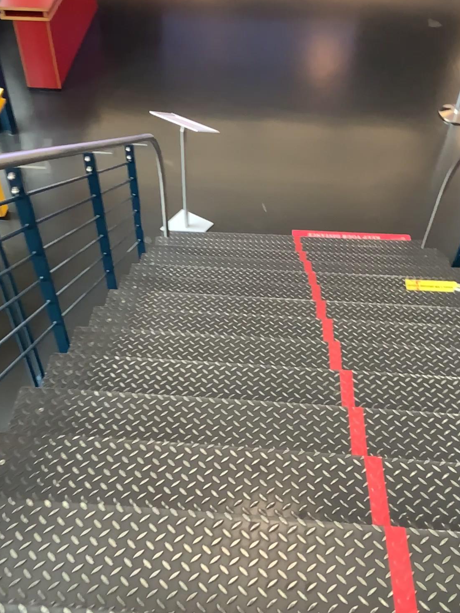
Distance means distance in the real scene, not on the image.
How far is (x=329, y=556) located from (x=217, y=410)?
797 mm

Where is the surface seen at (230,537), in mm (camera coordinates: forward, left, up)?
(1542, -1, -545)

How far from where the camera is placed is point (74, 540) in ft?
4.96

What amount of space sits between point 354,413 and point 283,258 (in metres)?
2.58

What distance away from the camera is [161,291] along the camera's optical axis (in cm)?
366

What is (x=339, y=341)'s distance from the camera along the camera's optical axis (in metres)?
2.97

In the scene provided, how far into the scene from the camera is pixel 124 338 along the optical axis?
2.89m

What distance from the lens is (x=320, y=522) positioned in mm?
1618

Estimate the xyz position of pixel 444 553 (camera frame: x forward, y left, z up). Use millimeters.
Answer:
(1522, -497, -571)

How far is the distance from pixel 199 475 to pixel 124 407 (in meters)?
0.50

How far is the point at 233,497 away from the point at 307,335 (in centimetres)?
138

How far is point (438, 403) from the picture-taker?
2.35m

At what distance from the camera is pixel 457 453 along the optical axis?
1.98 metres

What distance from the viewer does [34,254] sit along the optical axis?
8.03 feet

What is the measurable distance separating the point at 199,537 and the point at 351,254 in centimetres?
352

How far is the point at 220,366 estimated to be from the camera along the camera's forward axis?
2583 millimetres

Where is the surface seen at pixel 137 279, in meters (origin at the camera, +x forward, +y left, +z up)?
(3.94, 0.56, 0.16)
